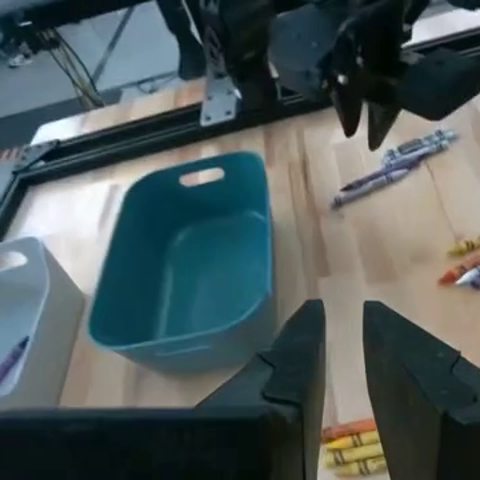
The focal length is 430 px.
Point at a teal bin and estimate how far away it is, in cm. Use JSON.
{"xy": [184, 302], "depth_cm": 42.0}
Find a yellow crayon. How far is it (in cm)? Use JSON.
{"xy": [359, 439], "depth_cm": 30.1}
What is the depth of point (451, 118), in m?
0.52
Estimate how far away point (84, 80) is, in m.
1.04
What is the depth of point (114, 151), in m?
0.62
